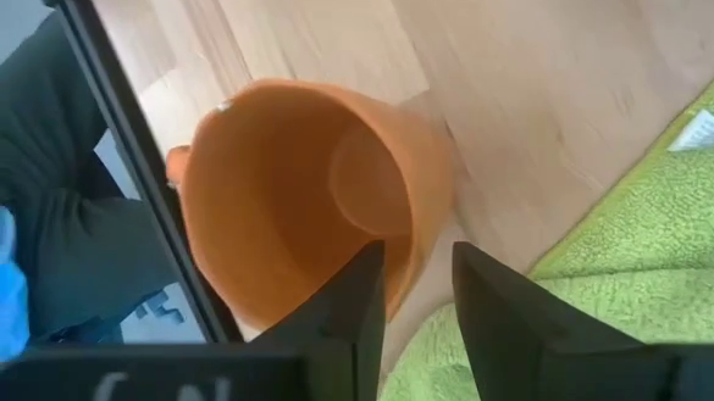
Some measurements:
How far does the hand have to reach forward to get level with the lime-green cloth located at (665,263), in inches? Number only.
2.1
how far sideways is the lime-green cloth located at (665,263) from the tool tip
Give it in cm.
10.8 to the right
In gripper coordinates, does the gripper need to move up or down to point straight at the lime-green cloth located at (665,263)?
down
